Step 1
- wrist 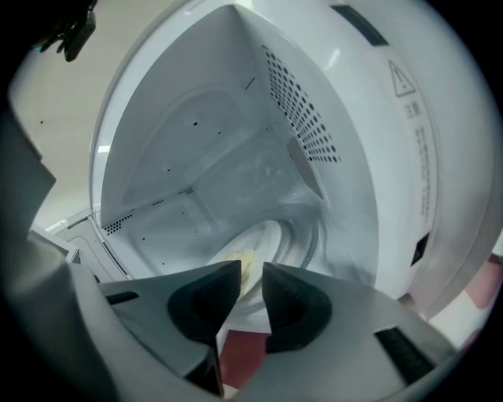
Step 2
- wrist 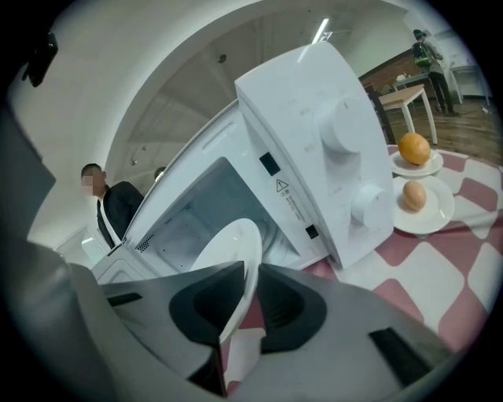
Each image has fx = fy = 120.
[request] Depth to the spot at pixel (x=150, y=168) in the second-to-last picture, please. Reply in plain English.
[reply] The spot at pixel (x=150, y=168) in the second-to-last picture is at a depth of 0.147 m.
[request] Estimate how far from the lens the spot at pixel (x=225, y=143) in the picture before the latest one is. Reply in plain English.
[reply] From where the picture was taken, the spot at pixel (x=225, y=143) in the picture before the latest one is about 0.218 m away.
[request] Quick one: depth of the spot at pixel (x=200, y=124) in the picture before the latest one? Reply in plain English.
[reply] The distance from the camera to the spot at pixel (x=200, y=124) in the picture before the latest one is 0.132 m.
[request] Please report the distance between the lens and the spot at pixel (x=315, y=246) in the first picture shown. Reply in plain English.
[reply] The spot at pixel (x=315, y=246) in the first picture shown has a depth from the camera of 0.117 m.
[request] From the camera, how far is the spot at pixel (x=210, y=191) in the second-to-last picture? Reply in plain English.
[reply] The camera depth at the spot at pixel (x=210, y=191) in the second-to-last picture is 0.330 m.
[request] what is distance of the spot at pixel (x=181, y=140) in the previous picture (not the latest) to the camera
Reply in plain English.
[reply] Measured from the camera, the spot at pixel (x=181, y=140) in the previous picture (not the latest) is 0.139 m away.
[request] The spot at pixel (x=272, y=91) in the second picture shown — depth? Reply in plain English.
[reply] The distance between the lens and the spot at pixel (x=272, y=91) in the second picture shown is 0.060 m.
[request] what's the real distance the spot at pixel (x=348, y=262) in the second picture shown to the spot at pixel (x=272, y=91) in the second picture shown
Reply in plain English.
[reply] A straight line from the spot at pixel (x=348, y=262) in the second picture shown to the spot at pixel (x=272, y=91) in the second picture shown would be 0.197 m long.
